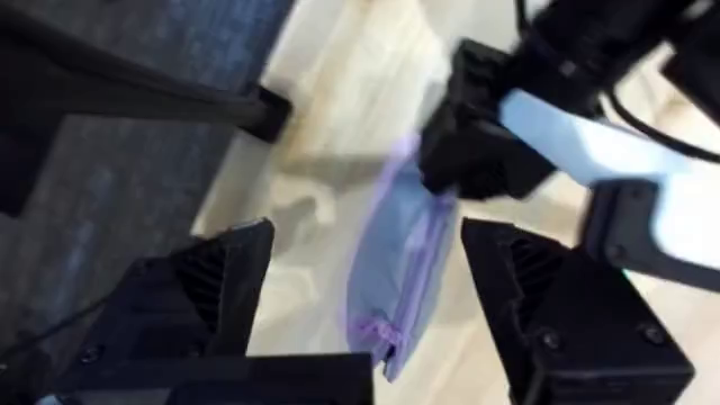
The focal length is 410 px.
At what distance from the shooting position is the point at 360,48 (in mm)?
396

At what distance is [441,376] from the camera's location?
1.439 ft

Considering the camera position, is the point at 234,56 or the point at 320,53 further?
the point at 234,56

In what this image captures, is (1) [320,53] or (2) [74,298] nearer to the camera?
(1) [320,53]

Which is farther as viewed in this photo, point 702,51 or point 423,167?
point 423,167

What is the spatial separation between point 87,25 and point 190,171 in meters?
0.544

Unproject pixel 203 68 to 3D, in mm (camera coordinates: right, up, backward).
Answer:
(-503, 400, -1277)

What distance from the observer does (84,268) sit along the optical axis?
4.575ft

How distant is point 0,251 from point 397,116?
1.642 m

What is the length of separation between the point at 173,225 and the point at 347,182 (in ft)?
3.717

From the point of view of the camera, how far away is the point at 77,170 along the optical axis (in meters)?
1.340

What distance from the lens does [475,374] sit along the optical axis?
0.436 m

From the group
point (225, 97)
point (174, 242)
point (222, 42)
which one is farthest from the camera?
point (174, 242)

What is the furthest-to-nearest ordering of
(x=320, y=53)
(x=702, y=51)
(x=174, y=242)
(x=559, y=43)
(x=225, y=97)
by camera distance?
(x=174, y=242), (x=320, y=53), (x=225, y=97), (x=559, y=43), (x=702, y=51)

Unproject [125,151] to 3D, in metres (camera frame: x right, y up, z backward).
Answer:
(-0.770, 0.146, -1.322)

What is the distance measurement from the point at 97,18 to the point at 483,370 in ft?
4.807

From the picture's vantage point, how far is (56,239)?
138.1 centimetres

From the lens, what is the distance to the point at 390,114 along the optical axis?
0.402 m

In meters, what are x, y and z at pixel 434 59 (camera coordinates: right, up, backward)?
(0.066, 0.131, -0.392)

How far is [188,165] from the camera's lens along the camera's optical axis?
1324 mm

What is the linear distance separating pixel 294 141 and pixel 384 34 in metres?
0.135

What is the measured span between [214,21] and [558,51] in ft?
4.202

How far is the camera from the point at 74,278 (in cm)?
140.2
